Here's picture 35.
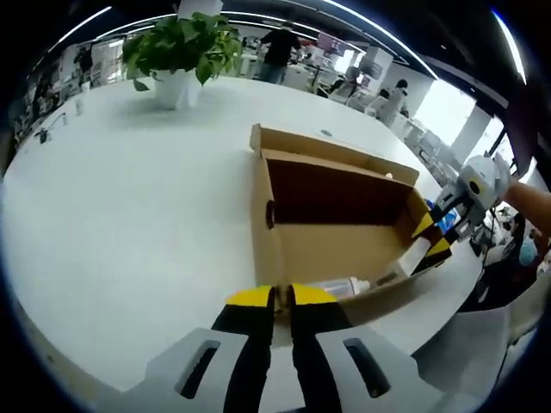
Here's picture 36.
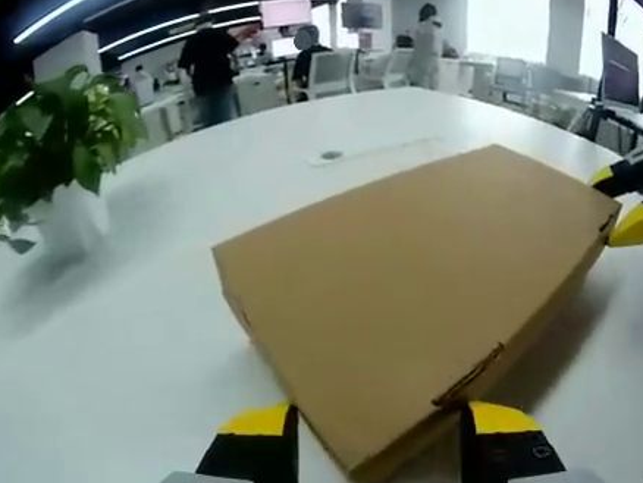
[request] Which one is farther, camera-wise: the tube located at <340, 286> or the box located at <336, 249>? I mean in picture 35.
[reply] the box
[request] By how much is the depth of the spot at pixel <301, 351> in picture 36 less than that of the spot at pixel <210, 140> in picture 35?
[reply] 22.8 cm
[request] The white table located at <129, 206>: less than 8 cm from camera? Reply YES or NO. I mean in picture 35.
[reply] NO
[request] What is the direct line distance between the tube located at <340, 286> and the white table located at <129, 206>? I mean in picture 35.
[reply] 30.0 cm
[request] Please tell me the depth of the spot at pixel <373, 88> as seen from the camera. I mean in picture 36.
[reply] 299.8 cm
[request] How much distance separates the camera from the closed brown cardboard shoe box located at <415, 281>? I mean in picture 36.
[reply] 13.5 cm
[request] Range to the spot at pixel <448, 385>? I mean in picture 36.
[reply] 9.3 cm
